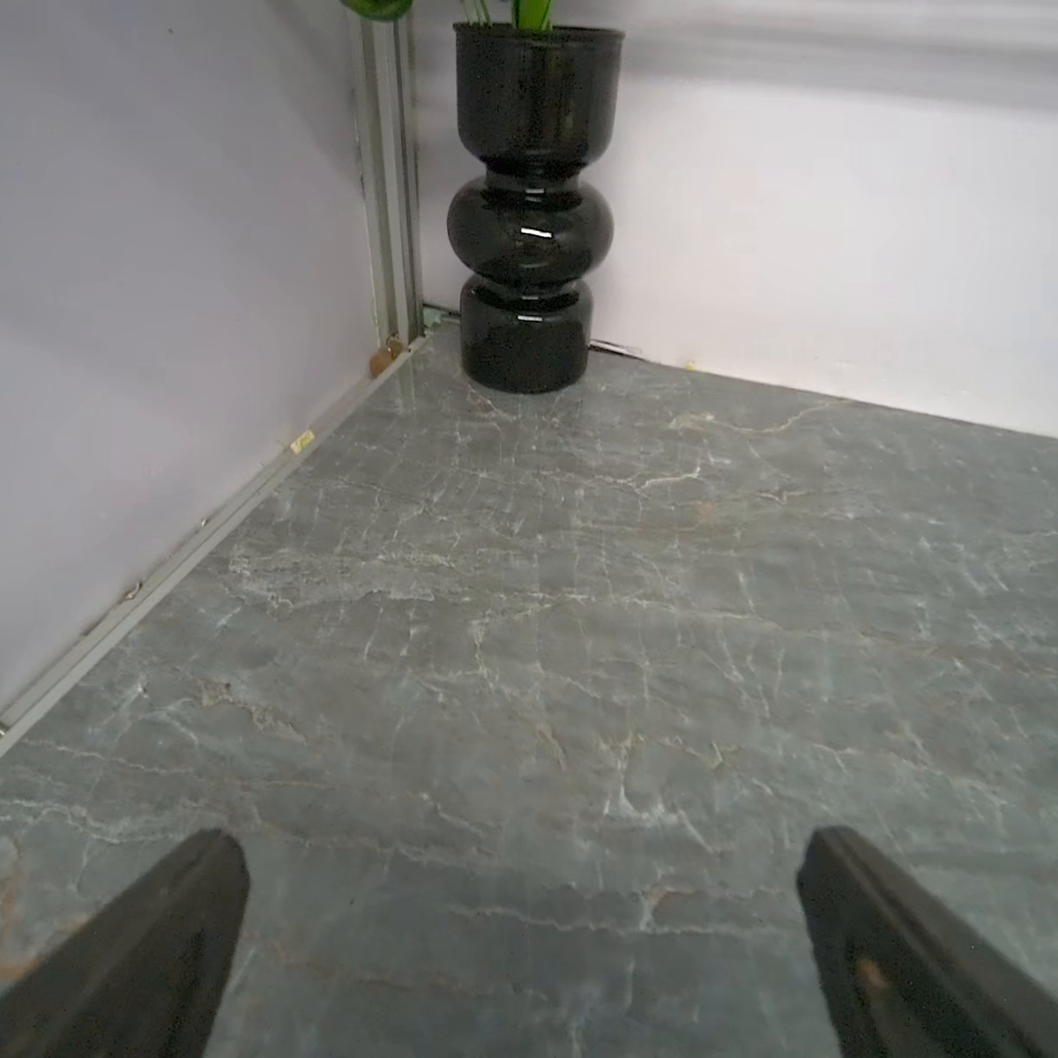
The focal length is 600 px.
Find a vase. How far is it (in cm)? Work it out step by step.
Location: (531, 229)
Endpoints: (450, 205), (609, 213)
Apparent size = √((609 − 450)² + (213 − 205)²) = 159 px
Real size ≈ 9.5 cm
Depth = focal length × real size ÷ apparent size = 600 × 9.5 ÷ 159 = 35.8 cm
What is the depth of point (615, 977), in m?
0.17
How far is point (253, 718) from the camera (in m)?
0.22
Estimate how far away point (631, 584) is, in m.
0.27
